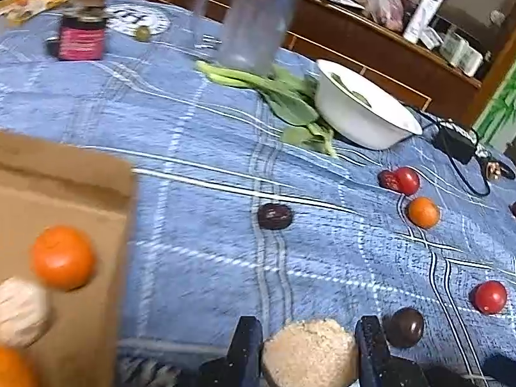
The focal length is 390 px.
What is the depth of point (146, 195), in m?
0.254
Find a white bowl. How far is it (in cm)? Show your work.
Pixel: (380, 124)
Opposite edges: (319, 83), (404, 139)
Apparent size = √((404 − 319)² + (139 − 83)²) = 102 px
True size ≈ 11.7 cm
Distance from the camera = focal length × true size / apparent size = 390 × 11.7 / 102 = 44.7 cm
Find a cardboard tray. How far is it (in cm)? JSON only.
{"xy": [17, 185], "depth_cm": 19.6}
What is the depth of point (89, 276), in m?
0.177
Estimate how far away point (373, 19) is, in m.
0.908
